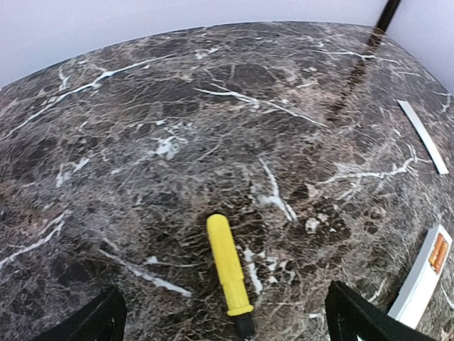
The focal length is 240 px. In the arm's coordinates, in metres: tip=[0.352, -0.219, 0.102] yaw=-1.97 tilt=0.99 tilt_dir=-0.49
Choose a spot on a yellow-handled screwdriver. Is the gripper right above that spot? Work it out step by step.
Yellow-handled screwdriver: at (228, 273)
Where the gripper would land: (212, 305)
Offset right in the picture: about 0.011 m
Offset up in the picture: about 0.024 m
Picture right, in the arm's axes = (cos(yaw), sin(yaw)) = (cos(-1.97), sin(-1.97)) = (-0.389, -0.921)
Picture up, in the arm's axes = (-sin(yaw), cos(yaw)) = (0.921, -0.389)
Move = offset right * picture right + offset up * picture up = 0.011 * (-0.389, -0.921) + 0.024 * (0.921, -0.389) = (0.018, -0.019) m
New position = tip + move = (0.352, -0.219) + (0.018, -0.019) = (0.370, -0.238) m
Distance to move = sqrt(0.018^2 + (-0.019)^2) = 0.026 m
Lined up (within 0.02 m)? 0.026 >= 0.02, so no
